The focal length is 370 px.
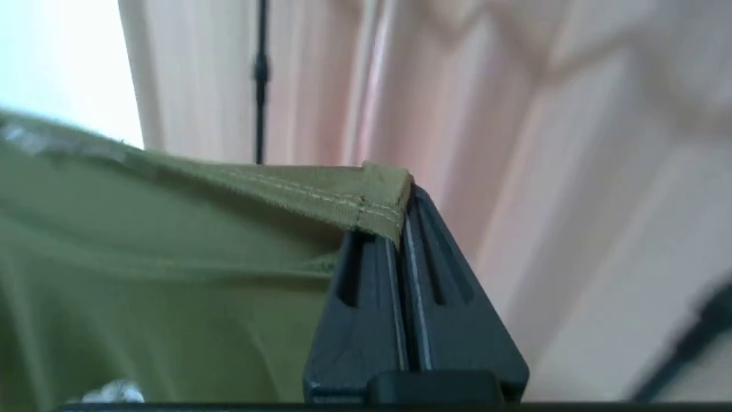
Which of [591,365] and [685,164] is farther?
[591,365]

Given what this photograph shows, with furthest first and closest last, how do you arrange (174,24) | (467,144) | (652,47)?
(174,24), (467,144), (652,47)

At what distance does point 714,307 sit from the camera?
0.974 ft

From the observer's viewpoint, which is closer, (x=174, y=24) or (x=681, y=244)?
(x=681, y=244)

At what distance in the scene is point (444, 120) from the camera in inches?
25.13

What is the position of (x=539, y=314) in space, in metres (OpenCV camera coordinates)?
(0.332, 0.206, 0.689)

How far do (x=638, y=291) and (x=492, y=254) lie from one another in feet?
0.762

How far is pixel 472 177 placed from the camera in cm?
61.8

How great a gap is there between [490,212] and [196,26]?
0.772 m

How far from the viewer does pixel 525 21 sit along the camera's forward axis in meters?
0.475

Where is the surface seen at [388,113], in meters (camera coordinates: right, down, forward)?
(0.046, -0.161, 0.658)

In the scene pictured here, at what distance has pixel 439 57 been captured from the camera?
0.612 metres

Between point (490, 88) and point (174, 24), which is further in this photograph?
point (174, 24)

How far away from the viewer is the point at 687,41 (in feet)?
1.355

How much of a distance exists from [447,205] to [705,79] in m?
0.380

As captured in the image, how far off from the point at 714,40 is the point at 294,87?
0.631 m

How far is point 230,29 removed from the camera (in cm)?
79.2

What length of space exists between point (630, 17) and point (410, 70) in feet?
0.992

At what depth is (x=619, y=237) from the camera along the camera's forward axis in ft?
1.792

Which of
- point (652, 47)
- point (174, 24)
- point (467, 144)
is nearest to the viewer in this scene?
point (652, 47)

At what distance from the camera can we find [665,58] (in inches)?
17.03

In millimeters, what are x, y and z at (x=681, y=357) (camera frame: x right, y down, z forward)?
(285, 137, 325)

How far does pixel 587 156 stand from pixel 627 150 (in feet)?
0.161
